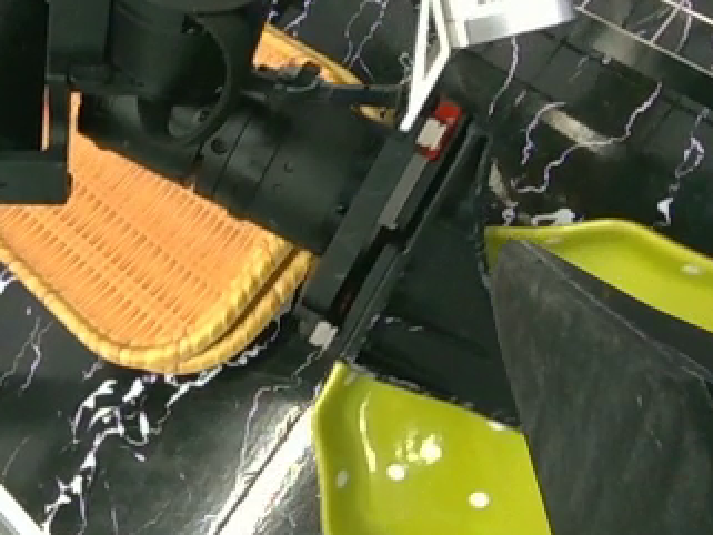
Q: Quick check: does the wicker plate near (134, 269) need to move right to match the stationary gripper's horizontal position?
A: Yes
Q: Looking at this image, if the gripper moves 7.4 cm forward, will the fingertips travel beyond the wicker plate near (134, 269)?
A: No
